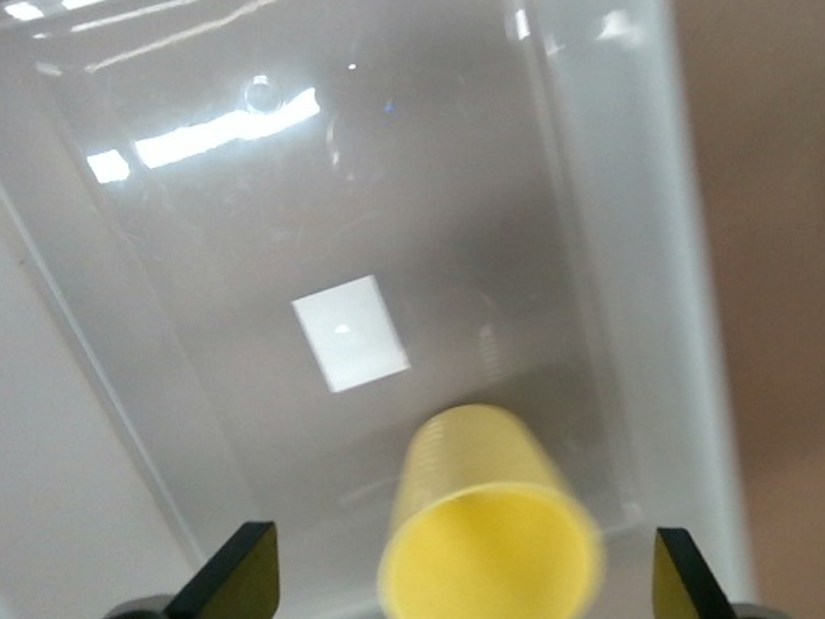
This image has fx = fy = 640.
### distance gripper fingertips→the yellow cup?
10.4cm.

